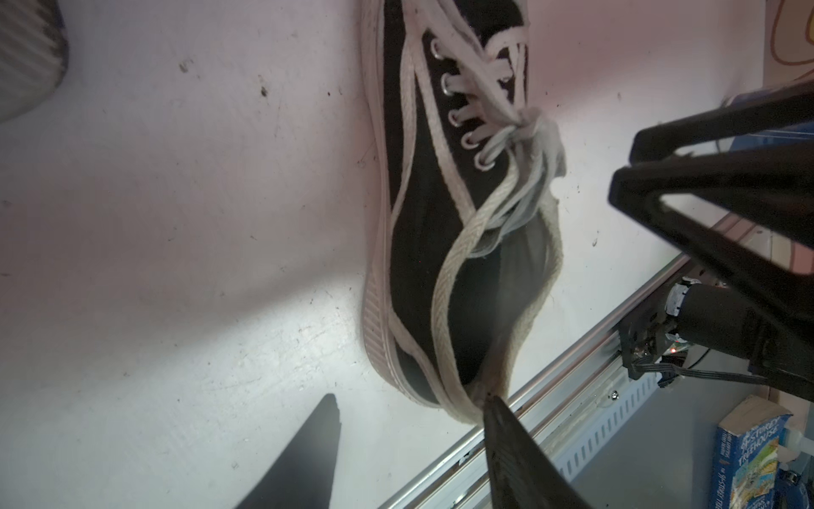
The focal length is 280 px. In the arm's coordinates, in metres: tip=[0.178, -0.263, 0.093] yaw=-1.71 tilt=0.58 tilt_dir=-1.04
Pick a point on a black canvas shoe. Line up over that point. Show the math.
Black canvas shoe: at (467, 255)
Going straight down, the gripper lands at: (345, 327)
Gap right in the picture ≈ 0.038 m
Gap up in the picture ≈ 0.044 m
Picture right, in the arm's axes = (cos(yaw), sin(yaw)) = (cos(-1.71), sin(-1.71)) = (-0.139, -0.990)
Picture up, in the arm's axes = (-sin(yaw), cos(yaw)) = (0.990, -0.139)
Move = gap right × picture right + gap up × picture up = 0.038 × (-0.139, -0.990) + 0.044 × (0.990, -0.139) = (0.038, -0.044) m
Target = tip + move = (0.178, -0.263) + (0.038, -0.044) = (0.216, -0.307) m
Distance to move = √(0.038² + (-0.044)²) = 0.058 m
Already lined up (within 0.02 m)? 0.058 ≥ 0.02, so no
